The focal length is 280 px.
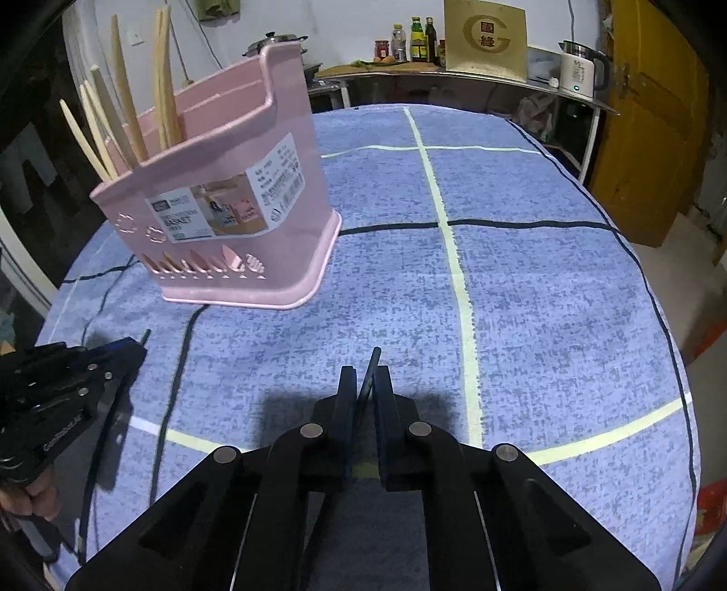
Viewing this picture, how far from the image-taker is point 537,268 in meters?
0.152

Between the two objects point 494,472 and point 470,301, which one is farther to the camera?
point 470,301

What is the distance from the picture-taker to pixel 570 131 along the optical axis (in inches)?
34.34

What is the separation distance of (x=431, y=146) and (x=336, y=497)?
1.092 feet

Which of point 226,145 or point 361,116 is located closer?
point 226,145

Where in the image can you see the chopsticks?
(127, 92)

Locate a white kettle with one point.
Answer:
(580, 68)

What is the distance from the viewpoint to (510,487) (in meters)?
0.051

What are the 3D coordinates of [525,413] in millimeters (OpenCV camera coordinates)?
(76, 50, 106)

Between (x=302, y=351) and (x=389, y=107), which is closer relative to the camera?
(x=302, y=351)

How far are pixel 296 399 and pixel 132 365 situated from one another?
13.3 centimetres

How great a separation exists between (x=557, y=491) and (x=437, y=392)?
77 millimetres

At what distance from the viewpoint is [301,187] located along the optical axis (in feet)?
0.473

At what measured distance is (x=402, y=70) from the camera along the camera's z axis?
27.66 inches

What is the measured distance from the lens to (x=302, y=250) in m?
0.158

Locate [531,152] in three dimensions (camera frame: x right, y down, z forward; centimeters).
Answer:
(21.2, -19.0, 26.1)

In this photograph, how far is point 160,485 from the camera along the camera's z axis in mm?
103

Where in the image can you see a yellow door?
(649, 113)

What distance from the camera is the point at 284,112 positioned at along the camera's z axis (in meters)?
0.108

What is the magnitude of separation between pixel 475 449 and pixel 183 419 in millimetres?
150
